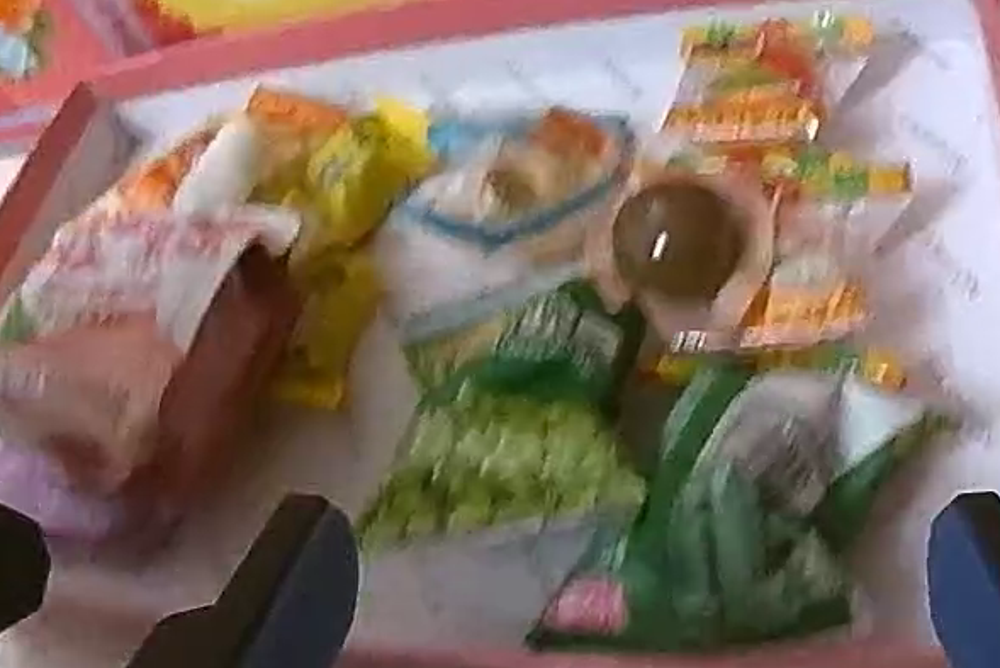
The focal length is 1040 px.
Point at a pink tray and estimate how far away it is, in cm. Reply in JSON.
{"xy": [943, 104], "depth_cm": 24.4}
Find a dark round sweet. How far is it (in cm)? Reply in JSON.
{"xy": [678, 242], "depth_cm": 19.4}
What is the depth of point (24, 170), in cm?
28.4
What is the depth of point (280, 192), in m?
0.265
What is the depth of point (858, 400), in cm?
17.2
